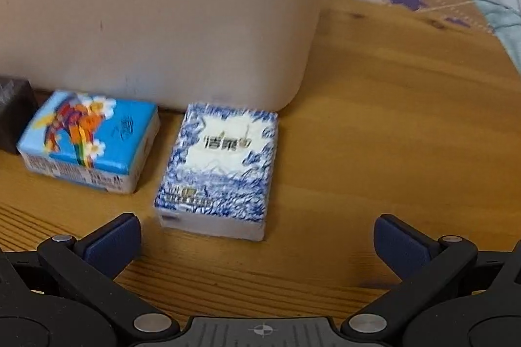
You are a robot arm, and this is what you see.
[request] Test: the blue-and-white tissue pack near (215, 185) width greater than 80 millimeters? True or false?
[reply] False.
[request] What's the range from the camera to the blue-and-white tissue pack near (215, 185), in millimetres?
[reply] 152
[request] Please determine how far apart the blue-and-white tissue pack near (215, 185) and the colourful tissue pack near (82, 138) are. Report lengths in millimetres.
[reply] 71
[request] Give me the depth of the colourful tissue pack near (82, 138). Report lengths in millimetres.
[reply] 161
